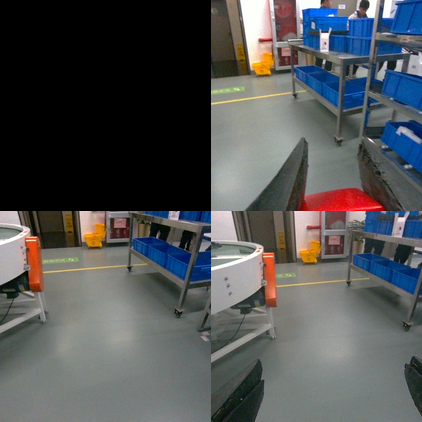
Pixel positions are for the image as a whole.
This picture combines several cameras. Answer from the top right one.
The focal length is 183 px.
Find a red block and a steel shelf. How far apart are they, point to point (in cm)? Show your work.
Red block: at (342, 202), depth: about 7.1 cm
Steel shelf: at (372, 64), depth: about 131.2 cm
Offset in the image plane: about 56.2 cm
Depth offset = 131.2 - 7.1 = 124.1 cm
Total distance = sqrt(offset in the image plane^2 + depth offset^2) = sqrt(56.2^2 + 124.1^2) = 136.2 cm
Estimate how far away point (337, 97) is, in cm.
179.4
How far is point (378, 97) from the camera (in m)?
1.299
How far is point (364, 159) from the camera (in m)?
0.084
